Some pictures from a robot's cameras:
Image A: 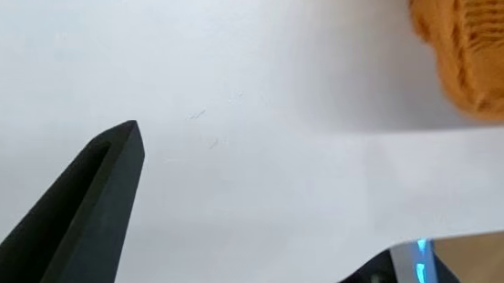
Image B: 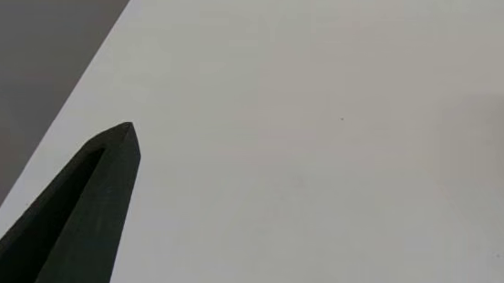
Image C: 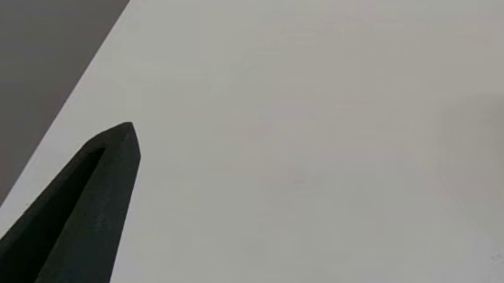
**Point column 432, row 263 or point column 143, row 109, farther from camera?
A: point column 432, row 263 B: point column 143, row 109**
B: point column 143, row 109

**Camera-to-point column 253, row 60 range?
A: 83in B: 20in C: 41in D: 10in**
B: 20in

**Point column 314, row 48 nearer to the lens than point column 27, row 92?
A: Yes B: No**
A: Yes

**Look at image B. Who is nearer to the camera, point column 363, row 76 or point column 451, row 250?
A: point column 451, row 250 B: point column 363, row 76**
A: point column 451, row 250

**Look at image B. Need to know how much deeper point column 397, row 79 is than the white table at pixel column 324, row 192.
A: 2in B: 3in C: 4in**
C: 4in

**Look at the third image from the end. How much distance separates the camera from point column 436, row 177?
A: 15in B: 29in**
A: 15in

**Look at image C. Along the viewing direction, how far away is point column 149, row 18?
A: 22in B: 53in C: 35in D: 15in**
A: 22in

